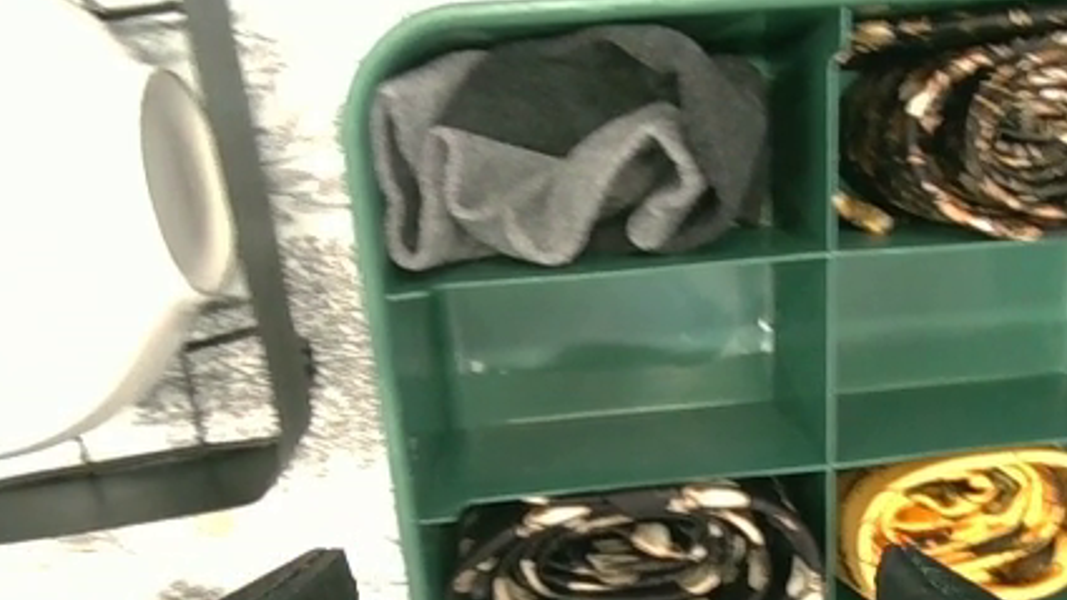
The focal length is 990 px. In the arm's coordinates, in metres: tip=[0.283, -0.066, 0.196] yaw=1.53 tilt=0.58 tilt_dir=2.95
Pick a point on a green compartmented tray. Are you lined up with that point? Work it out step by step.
Green compartmented tray: pixel (807, 350)
Spot straight below the gripper: (563, 338)
Offset right in the image ≈ 0.069 m
Offset up in the image ≈ 0.004 m
Image right, in the arm's axes = (cos(yaw), sin(yaw)) = (cos(1.53), sin(1.53)) = (0.041, 0.999)
Image up, in the arm's axes = (-sin(yaw), cos(yaw)) = (-0.999, 0.041)
Move = offset right × image right + offset up × image up = 0.069 × (0.041, 0.999) + 0.004 × (-0.999, 0.041) = (-0.001, 0.069) m
Target = tip + move = (0.283, -0.066) + (-0.001, 0.069) = (0.282, 0.003) m
Distance to move = √((-0.001)² + 0.069²) = 0.069 m
Lined up (within 0.02 m)? 0.069 ≥ 0.02, so no
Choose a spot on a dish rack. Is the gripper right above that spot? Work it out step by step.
Dish rack: pixel (94, 483)
Spot straight below the gripper: (563, 338)
Offset right in the image ≈ -0.143 m
Offset up in the image ≈ -0.036 m
Image right, in the arm's axes = (cos(yaw), sin(yaw)) = (cos(1.53), sin(1.53)) = (0.041, 0.999)
Image up, in the arm's axes = (-sin(yaw), cos(yaw)) = (-0.999, 0.041)
Move = offset right × image right + offset up × image up = -0.143 × (0.041, 0.999) + (-0.036) × (-0.999, 0.041) = (0.030, -0.144) m
Target = tip + move = (0.283, -0.066) + (0.030, -0.144) = (0.313, -0.210) m
Distance to move = √(0.030² + (-0.144)²) = 0.147 m
Lined up (within 0.02 m)? 0.147 ≥ 0.02, so no
